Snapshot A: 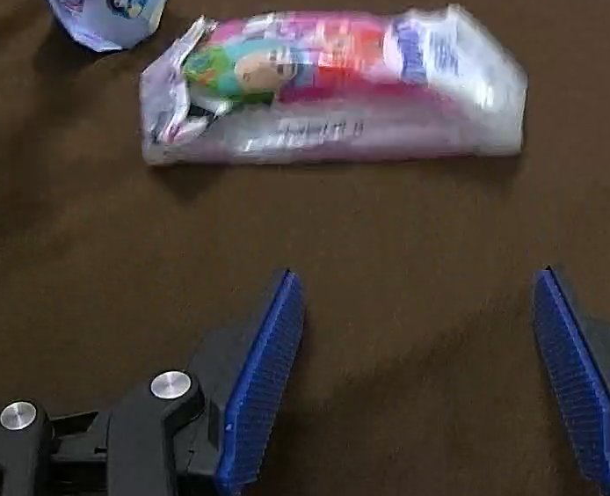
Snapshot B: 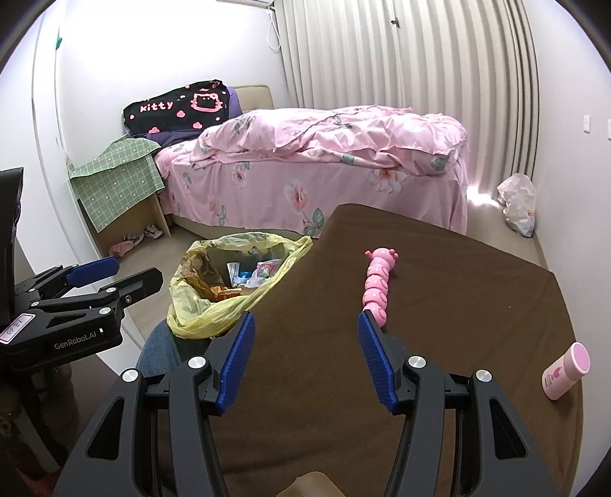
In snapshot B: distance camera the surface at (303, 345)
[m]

About 0.250 meters.

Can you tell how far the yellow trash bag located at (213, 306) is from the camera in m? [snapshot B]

About 0.305 meters.

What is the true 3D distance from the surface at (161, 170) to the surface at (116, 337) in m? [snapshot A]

About 0.052 meters.

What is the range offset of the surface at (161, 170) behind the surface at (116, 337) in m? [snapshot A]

About 0.024 meters.

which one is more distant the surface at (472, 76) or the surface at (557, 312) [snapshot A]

The surface at (472, 76).

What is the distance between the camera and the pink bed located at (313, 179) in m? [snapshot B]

About 0.705 meters.

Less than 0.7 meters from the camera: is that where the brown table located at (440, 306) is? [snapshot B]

Yep.

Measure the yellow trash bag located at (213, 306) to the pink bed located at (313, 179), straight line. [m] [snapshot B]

About 0.515 meters.

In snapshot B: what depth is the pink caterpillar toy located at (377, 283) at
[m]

About 0.289 meters.

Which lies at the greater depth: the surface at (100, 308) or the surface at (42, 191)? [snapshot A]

The surface at (42, 191).

